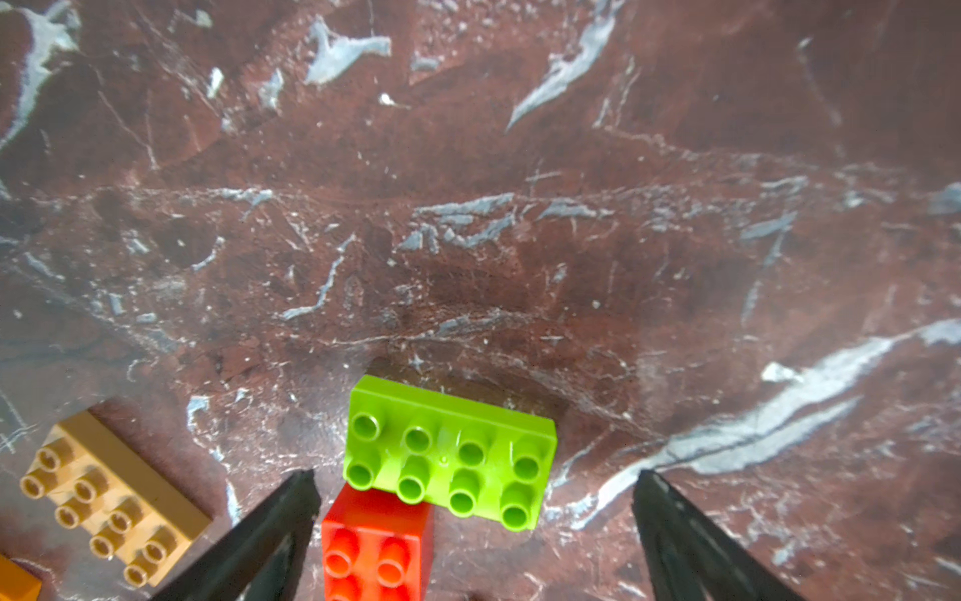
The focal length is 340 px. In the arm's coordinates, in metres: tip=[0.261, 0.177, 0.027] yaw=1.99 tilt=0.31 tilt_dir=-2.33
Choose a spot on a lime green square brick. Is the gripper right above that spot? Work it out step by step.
Lime green square brick: at (458, 454)
Where the gripper would land: (475, 481)
Offset right in the picture ≈ -0.005 m
Offset up in the picture ≈ 0.008 m
Picture right, in the arm's axes = (cos(yaw), sin(yaw)) = (cos(1.99), sin(1.99)) = (-0.407, 0.913)
Picture up, in the arm's axes = (-sin(yaw), cos(yaw)) = (-0.913, -0.407)
Move = offset right · picture right + offset up · picture up = -0.005 · (-0.407, 0.913) + 0.008 · (-0.913, -0.407) = (-0.005, -0.008) m
Goal = tip + move = (0.261, 0.177) + (-0.005, -0.008) = (0.256, 0.169) m
Length of the move = √((-0.005)² + (-0.008)²) = 0.009 m
Lined up (within 0.02 m)? 0.009 < 0.02, so yes
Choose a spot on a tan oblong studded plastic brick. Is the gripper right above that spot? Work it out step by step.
Tan oblong studded plastic brick: at (108, 493)
Where the gripper would land: (475, 481)
Offset right in the picture ≈ -0.140 m
Offset up in the picture ≈ -0.024 m
Picture right, in the arm's axes = (cos(yaw), sin(yaw)) = (cos(1.99), sin(1.99)) = (-0.407, 0.913)
Picture up, in the arm's axes = (-sin(yaw), cos(yaw)) = (-0.913, -0.407)
Move = offset right · picture right + offset up · picture up = -0.140 · (-0.407, 0.913) + (-0.024) · (-0.913, -0.407) = (0.079, -0.118) m
Goal = tip + move = (0.261, 0.177) + (0.079, -0.118) = (0.340, 0.059) m
Length of the move = √(0.079² + (-0.118)²) = 0.142 m
Lined up (within 0.02 m)? 0.142 ≥ 0.02, so no
